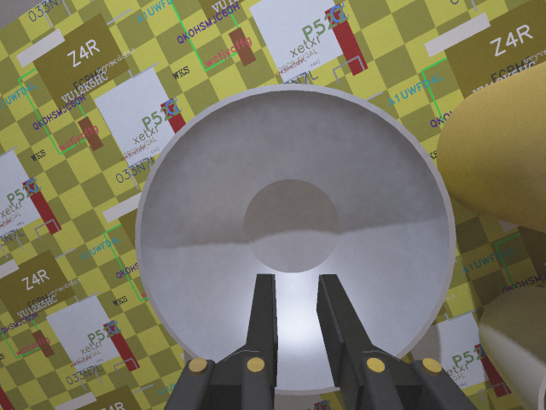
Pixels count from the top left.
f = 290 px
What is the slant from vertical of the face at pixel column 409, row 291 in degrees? ~23 degrees
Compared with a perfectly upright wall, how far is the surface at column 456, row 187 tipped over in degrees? ~0 degrees
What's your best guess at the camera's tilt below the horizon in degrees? ~80 degrees
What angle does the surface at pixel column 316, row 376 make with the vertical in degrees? ~8 degrees
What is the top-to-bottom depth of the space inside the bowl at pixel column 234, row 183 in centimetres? ~7.4 cm
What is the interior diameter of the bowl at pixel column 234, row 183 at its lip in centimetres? ~20.3 cm
